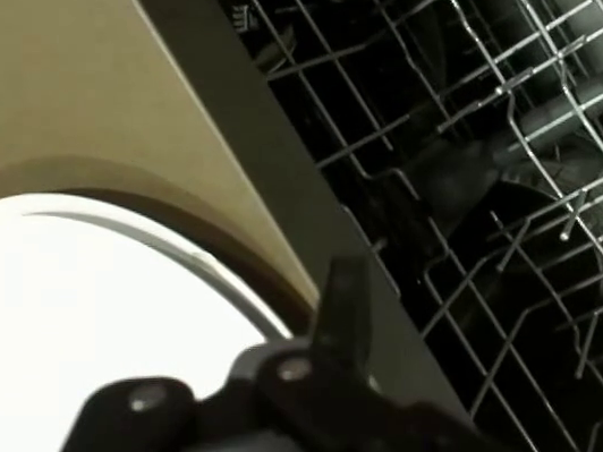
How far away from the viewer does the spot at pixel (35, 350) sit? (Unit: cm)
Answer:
I'd say 31.2 centimeters.
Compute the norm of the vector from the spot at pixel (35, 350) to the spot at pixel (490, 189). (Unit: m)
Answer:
Best guess: 0.335 meters.
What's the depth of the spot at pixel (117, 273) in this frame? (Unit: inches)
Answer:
Its depth is about 11.0 inches.
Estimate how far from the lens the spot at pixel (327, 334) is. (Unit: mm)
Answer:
129 millimeters from the camera.
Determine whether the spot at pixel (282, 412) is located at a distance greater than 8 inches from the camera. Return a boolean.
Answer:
False
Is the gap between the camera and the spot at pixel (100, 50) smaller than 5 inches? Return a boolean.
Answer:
False
